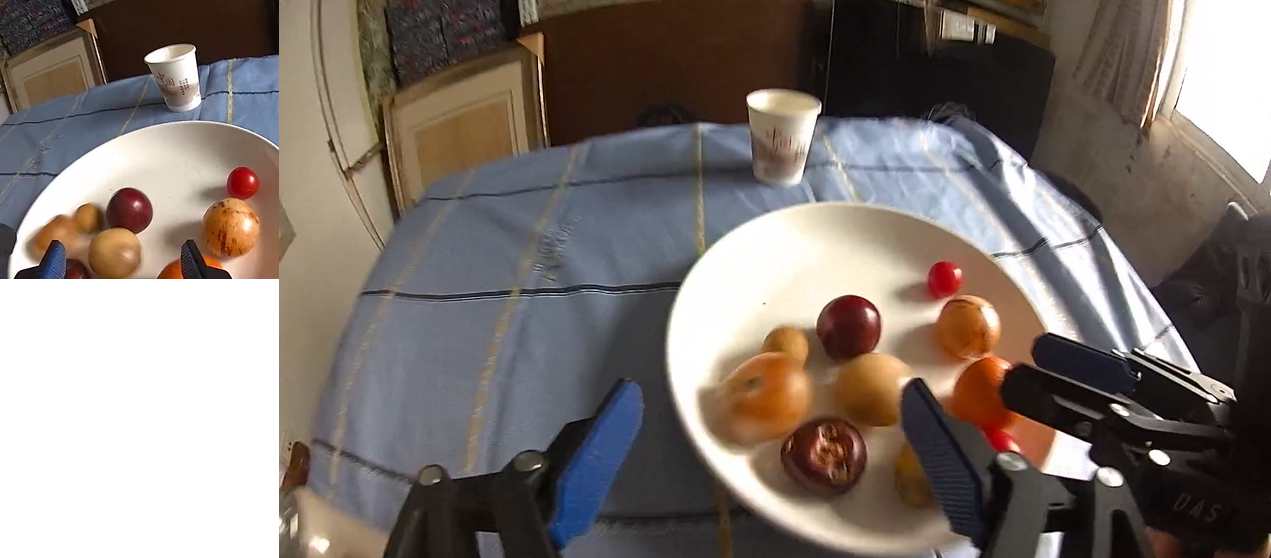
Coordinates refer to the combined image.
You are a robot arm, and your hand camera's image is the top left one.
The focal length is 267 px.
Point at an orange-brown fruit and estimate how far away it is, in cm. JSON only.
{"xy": [58, 229], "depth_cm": 22.4}
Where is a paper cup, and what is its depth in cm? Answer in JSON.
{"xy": [177, 78], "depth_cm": 33.5}
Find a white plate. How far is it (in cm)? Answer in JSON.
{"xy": [188, 160], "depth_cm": 27.4}
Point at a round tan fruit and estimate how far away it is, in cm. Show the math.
Position in the image: (113, 253)
Opposite edges: (87, 254), (142, 254)
Size in the image = 142 − 87 = 55 px
Physical size ≈ 4.0 cm
Depth = focal length × physical size / size in the image = 267 × 4.0 / 55 = 19.4 cm
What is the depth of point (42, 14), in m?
1.23
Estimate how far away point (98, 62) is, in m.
1.17
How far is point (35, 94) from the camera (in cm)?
138.1
